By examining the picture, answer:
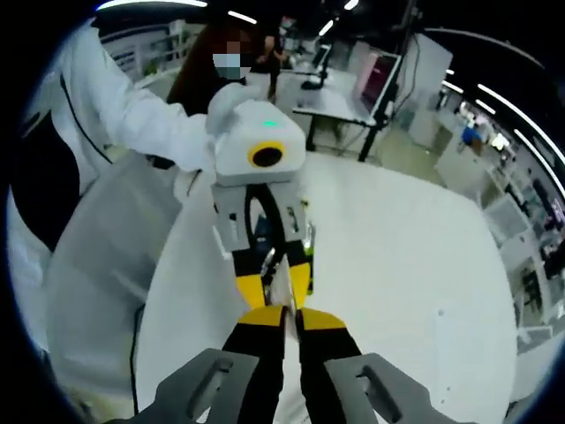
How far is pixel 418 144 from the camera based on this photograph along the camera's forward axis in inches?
108.62

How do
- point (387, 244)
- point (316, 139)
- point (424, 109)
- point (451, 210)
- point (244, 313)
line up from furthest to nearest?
point (424, 109) > point (316, 139) > point (451, 210) > point (387, 244) > point (244, 313)

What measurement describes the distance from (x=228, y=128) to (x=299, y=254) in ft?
0.40

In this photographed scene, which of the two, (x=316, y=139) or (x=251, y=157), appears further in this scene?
(x=316, y=139)

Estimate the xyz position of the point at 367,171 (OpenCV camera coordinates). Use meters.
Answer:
(0.237, -0.154, 0.546)

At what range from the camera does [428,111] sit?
88.84 inches

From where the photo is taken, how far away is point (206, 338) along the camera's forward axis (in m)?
0.23

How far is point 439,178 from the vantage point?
210.2 cm

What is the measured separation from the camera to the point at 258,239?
34.5 cm

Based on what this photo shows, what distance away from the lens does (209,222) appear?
1.172 feet

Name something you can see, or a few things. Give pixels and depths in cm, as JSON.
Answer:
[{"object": "tube", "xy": [275, 284], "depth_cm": 14.3}]

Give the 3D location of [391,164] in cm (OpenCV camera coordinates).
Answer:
(124.5, -70.2, 205.4)

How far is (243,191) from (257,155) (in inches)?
1.82

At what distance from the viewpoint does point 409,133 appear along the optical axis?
112.42 inches

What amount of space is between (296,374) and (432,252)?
427mm

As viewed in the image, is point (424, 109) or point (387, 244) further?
point (424, 109)

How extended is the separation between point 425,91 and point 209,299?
4154 mm

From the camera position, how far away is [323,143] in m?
1.78
